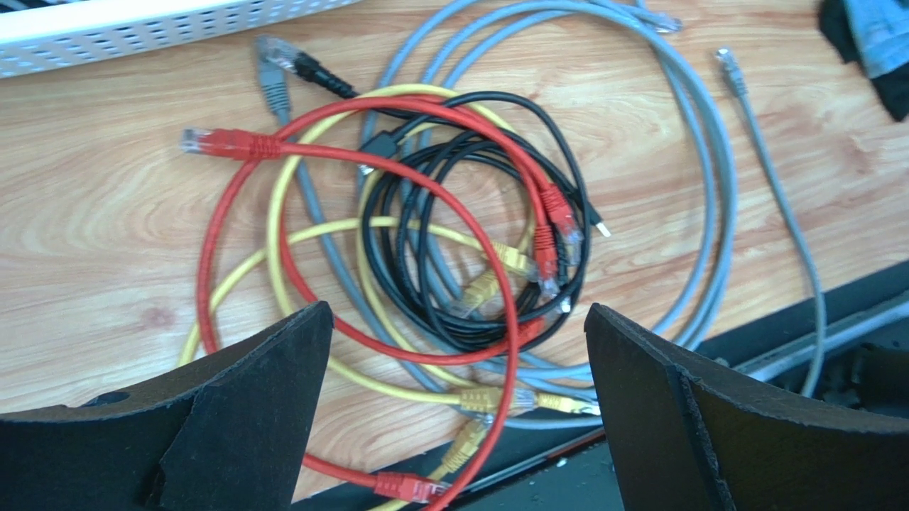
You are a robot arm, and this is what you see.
From the end effector fingertips to the black coil located at (427, 293) it is 4.7 in.
